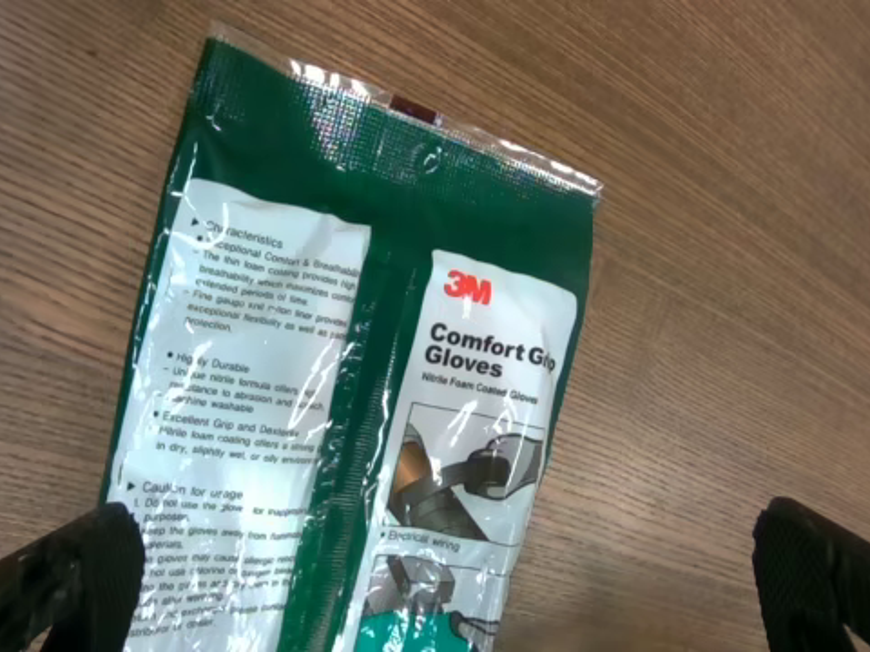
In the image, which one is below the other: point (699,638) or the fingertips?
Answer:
Point (699,638).
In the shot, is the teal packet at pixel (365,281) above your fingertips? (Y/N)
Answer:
Y.
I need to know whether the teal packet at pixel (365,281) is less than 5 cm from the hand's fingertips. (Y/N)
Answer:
N.
